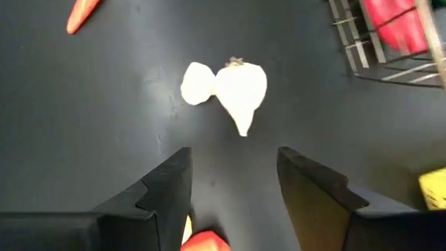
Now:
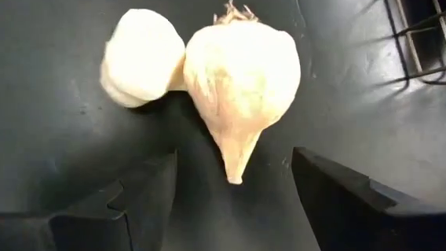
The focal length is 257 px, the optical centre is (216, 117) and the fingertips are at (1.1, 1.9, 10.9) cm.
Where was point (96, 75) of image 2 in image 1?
[179, 91]
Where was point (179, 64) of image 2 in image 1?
[213, 85]
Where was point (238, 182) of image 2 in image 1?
[244, 135]
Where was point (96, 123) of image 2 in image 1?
[180, 111]
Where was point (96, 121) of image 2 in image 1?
[180, 110]
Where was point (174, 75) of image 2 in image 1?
[212, 89]
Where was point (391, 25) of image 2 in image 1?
[339, 42]
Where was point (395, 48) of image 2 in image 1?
[340, 57]
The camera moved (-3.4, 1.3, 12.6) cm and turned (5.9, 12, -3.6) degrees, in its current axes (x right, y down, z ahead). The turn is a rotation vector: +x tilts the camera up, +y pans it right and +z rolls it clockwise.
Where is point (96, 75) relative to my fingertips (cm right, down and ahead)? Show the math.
Same point in image 1: (179, 91)
Lens distortion: small
With the camera's turn undone = (179, 91) rotated by (-5.9, -12, 3.6) degrees = (123, 113)
Disparity in y = 113 - 75 = 38 px
Pixels from centre = 113 - 117 = -4 px
Depth = (focal length * move down - pixels from centre * move ahead) / disparity = (257 * 1.3 - (-4) * 12.6) / 38 = (334.1 - (-50.4)) / 38 = 384.5 / 38 = 10.1 cm
Right of the camera = (x - centre x) * depth / focal length = (96 - 216) * 10.1 / 257 = -4.7 cm
Down from the camera = (y - centre y) * depth / focal length = (75 - 117) * 10.1 / 257 = -1.7 cm
Offset = (right, down, depth) - fingertips = (-4.7, -1.7, 10.1) - (1.1, 1.9, 10.9) = (-5.8, -3.6, -0.8) cm
Between the fingers? no
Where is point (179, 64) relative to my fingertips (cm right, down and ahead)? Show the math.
Same point in image 1: (213, 85)
Lens distortion: too large to triangulate
Depth: about 9.3 cm
Right of the camera = (x - centre x) * depth / focal length = (179 - 216) * 9.3 / 257 = -1.3 cm
Down from the camera = (y - centre y) * depth / focal length = (64 - 117) * 9.3 / 257 = -1.9 cm
Offset = (right, down, depth) - fingertips = (-1.3, -1.9, 9.3) - (1.1, 1.9, 10.9) = (-2.4, -3.8, -1.6) cm
Between the fingers? no
